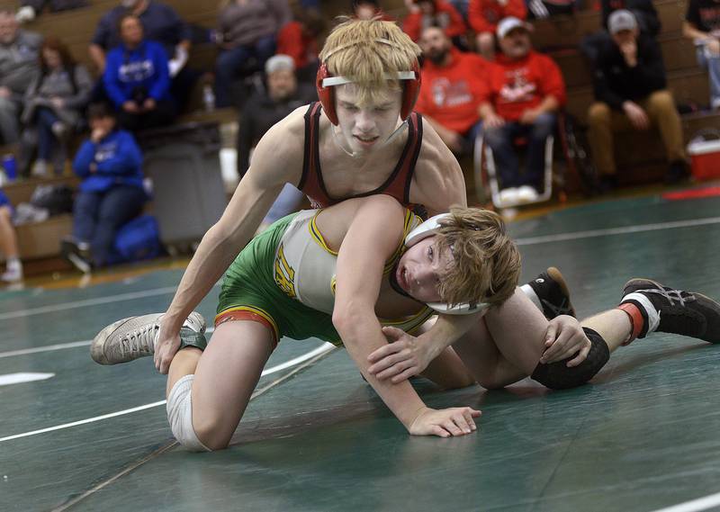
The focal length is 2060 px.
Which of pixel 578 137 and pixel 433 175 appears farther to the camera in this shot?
pixel 578 137

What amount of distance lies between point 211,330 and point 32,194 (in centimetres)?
1073

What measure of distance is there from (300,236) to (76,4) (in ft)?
54.0

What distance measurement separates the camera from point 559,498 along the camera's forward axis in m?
3.85

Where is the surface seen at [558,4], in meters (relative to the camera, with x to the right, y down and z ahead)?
(1.70, -2.16, 17.66)

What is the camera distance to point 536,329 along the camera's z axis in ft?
18.3

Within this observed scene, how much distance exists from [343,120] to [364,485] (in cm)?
109

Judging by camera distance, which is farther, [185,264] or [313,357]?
[185,264]

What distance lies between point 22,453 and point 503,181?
10.5 m

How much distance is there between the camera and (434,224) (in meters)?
5.15

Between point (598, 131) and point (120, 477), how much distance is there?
1174cm

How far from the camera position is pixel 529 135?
1619 cm

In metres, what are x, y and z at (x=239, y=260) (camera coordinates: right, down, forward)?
(-0.36, 0.01, 6.21)

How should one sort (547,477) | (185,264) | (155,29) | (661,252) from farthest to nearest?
(155,29)
(185,264)
(661,252)
(547,477)

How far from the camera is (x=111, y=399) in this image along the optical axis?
6963mm

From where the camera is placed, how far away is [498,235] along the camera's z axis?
5096mm

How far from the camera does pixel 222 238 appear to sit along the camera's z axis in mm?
5516

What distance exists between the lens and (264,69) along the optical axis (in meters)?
18.4

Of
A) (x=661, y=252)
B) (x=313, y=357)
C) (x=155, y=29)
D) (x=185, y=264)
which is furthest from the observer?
(x=155, y=29)

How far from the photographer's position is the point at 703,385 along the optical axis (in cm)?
509

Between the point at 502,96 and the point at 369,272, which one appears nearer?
the point at 369,272

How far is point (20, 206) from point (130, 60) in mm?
1654

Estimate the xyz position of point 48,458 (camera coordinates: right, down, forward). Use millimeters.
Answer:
(-842, 547, 5569)
